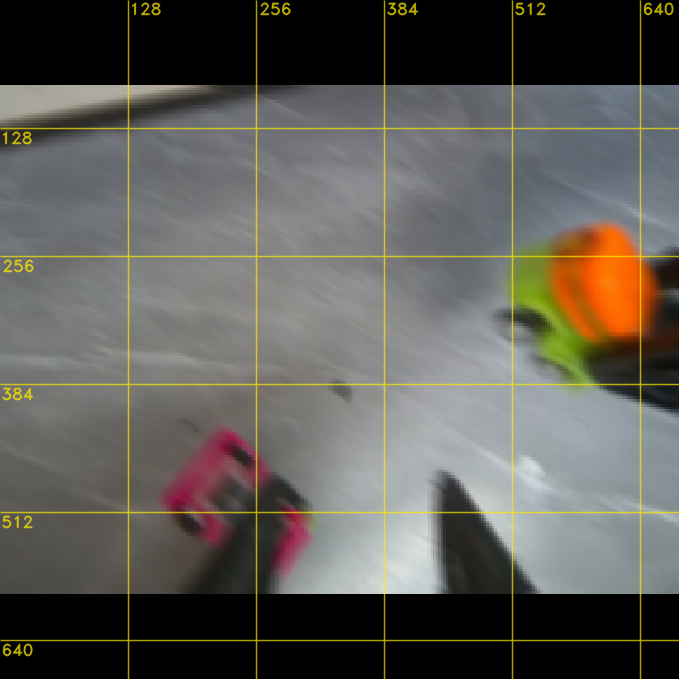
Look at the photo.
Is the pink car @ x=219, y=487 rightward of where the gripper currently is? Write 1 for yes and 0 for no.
0
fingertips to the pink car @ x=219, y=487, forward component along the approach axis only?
2.1 cm
